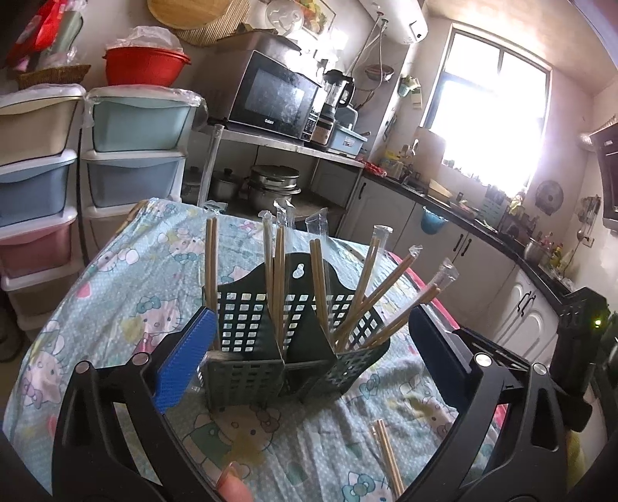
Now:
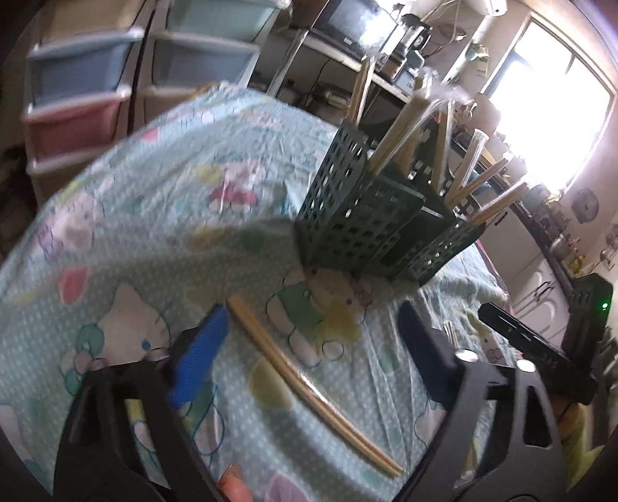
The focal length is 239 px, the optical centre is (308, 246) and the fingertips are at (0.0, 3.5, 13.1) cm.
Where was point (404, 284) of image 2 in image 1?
[318, 400]
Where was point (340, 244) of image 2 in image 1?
[230, 394]
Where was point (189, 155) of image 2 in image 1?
[116, 307]
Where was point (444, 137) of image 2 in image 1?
[320, 273]
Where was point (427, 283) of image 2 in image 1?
[349, 389]
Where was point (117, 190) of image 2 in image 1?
[68, 349]
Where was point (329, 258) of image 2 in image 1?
[229, 401]
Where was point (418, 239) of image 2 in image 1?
[307, 375]
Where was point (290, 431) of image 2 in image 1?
out of view
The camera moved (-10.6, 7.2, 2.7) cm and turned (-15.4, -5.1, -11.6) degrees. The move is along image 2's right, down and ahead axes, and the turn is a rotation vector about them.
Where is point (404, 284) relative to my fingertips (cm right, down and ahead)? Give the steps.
Match in image 1: (318, 400)
Lens distortion: too large to triangulate
Estimated depth ~ 26.1 cm
Right of the camera ~ 11.2 cm
Down from the camera ~ 4.5 cm
From the fingertips = (right, down, depth) - fingertips = (11.2, 4.5, 26.1) - (0.0, 3.5, 13.1) = (11.2, 1.0, 13.0) cm
Between the fingers? no
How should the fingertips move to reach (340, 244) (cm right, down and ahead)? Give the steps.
Match in image 1: (230, 394)
Lens distortion: too large to triangulate
Estimated depth ~ 19.9 cm
Right of the camera = (x - centre x) * depth / focal length = (340 - 308) * 19.9 / 239 = 2.7 cm
Down from the camera = (y - centre y) * depth / focal length = (244 - 246) * 19.9 / 239 = -0.2 cm
From the fingertips = (right, down, depth) - fingertips = (2.7, -0.2, 19.9) - (0.0, 3.5, 13.1) = (2.7, -3.7, 6.8) cm
Between the fingers? no
